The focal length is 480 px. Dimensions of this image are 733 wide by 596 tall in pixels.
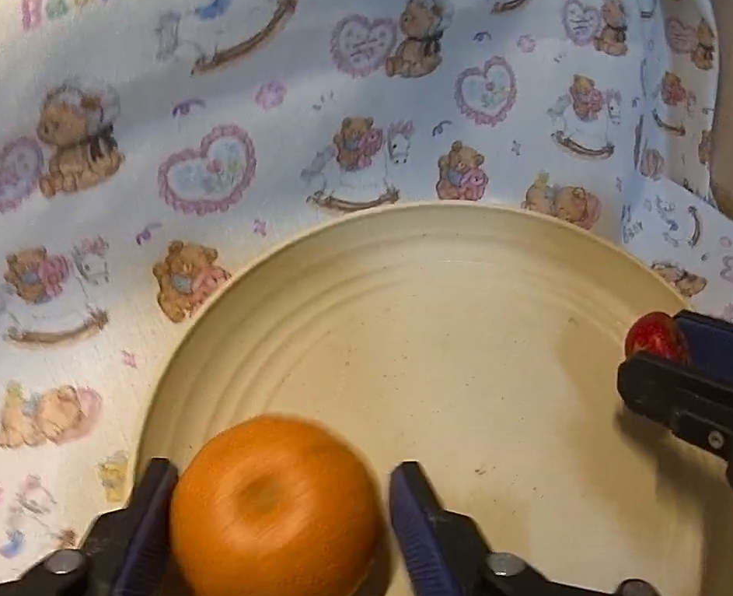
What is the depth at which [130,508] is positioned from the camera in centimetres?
8.2

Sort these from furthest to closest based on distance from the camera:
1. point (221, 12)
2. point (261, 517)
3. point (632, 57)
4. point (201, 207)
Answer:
point (632, 57)
point (201, 207)
point (221, 12)
point (261, 517)

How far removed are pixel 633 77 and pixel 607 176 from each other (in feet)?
0.213

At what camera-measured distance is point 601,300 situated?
16.9 cm

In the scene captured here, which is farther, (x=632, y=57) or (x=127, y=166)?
(x=632, y=57)

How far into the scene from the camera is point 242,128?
153mm

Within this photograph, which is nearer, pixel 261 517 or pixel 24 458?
pixel 261 517

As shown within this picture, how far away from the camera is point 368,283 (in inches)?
6.83

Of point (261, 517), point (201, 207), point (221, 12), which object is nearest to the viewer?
point (261, 517)

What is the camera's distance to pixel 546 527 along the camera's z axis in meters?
0.120

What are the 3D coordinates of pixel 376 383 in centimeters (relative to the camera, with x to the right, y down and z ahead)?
(0.4, 2.7, 15.2)

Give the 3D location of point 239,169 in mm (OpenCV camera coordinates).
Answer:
(-44, -47, 162)

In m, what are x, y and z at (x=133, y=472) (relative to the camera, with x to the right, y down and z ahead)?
(-0.059, 0.045, 0.107)

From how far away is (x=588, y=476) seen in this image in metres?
0.129

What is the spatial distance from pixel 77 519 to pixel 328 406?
92 millimetres

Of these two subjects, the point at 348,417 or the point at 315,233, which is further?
the point at 315,233

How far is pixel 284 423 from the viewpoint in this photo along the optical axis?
0.336 ft

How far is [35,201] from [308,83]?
10.1cm

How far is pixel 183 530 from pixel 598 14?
28.1 cm

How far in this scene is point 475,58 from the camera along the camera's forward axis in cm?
18.9

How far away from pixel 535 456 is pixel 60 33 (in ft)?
0.606

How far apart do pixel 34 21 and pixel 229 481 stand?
0.427 feet

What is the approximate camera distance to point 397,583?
0.361ft
